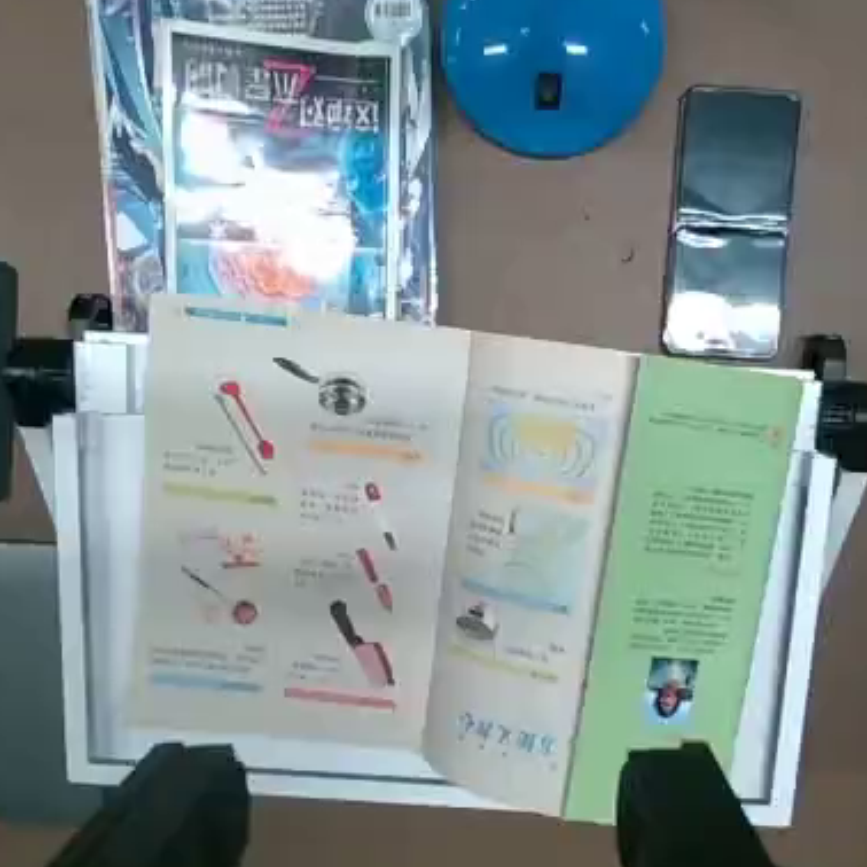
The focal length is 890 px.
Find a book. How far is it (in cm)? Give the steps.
Position in the image: (475, 551)
Opposite edges: (144, 524), (758, 606)
Span in the image = √((758 − 144)² + (606 − 524)²) = 619 px
Real span ≈ 32.6 cm
Depth = focal length × real span ÷ span in the image = 890 × 32.6 ÷ 619 = 46.9 cm
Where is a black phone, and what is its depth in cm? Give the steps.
Position in the image: (737, 131)
Opposite edges: (672, 218), (786, 227)
Span in the image = √((786 − 672)² + (227 − 218)²) = 114 px
Real span ≈ 7.3 cm
Depth = focal length × real span ÷ span in the image = 890 × 7.3 ÷ 114 = 57.0 cm
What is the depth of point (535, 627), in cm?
45.1
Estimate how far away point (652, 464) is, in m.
0.433
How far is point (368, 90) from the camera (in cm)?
54.8
